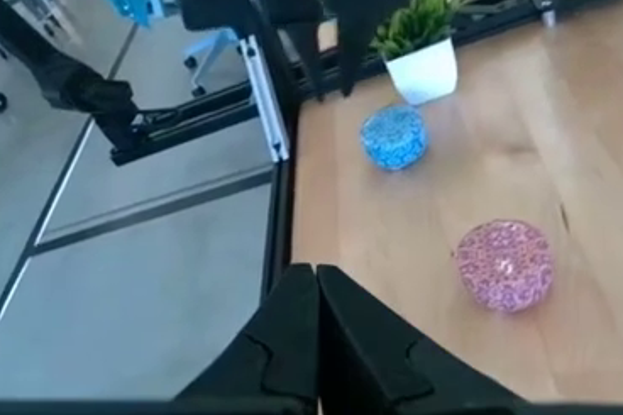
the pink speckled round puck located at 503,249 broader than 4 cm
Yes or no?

yes

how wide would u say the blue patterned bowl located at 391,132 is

The blue patterned bowl located at 391,132: about 5.8 cm.

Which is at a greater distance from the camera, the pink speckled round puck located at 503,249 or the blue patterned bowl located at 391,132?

The blue patterned bowl is more distant.

